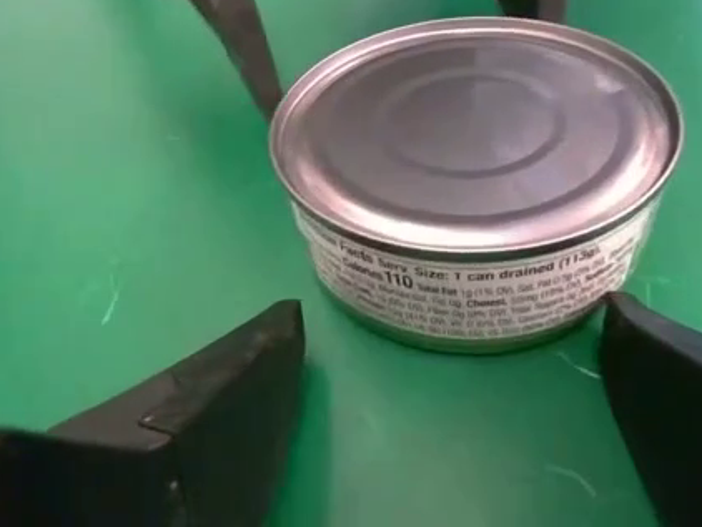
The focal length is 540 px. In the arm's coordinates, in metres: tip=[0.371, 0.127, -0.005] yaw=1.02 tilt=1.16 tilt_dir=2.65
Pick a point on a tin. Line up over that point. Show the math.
Tin: pixel (478, 178)
Spot straight below the gripper: (451, 321)
Offset right in the picture ≈ 0.006 m
Offset up in the picture ≈ 0.009 m
Picture right, in the arm's axes = (cos(yaw), sin(yaw)) = (cos(1.02), sin(1.02)) = (0.523, 0.852)
Picture up, in the arm's axes = (-sin(yaw), cos(yaw)) = (-0.852, 0.523)
Move = offset right × picture right + offset up × picture up = 0.006 × (0.523, 0.852) + 0.009 × (-0.852, 0.523) = (-0.005, 0.010) m
Goal = tip + move = (0.371, 0.127) + (-0.005, 0.010) = (0.366, 0.137) m
Length of the move = √((-0.005)² + 0.010²) = 0.011 m
Lined up to begin with (within 0.02 m)? 0.011 < 0.02, so yes
